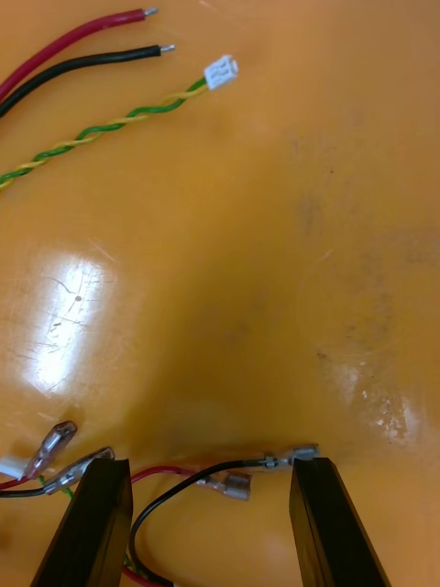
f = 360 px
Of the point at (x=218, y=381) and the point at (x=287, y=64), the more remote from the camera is the point at (x=218, y=381).
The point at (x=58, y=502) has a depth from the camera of 12.2cm.
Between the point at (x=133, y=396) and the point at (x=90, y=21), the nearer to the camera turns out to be the point at (x=90, y=21).
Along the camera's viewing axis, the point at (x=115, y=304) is 9.5cm out.
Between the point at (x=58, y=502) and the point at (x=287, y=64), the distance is 14.5cm.
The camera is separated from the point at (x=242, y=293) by 9.2cm.
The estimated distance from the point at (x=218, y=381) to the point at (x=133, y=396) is 2.5cm.
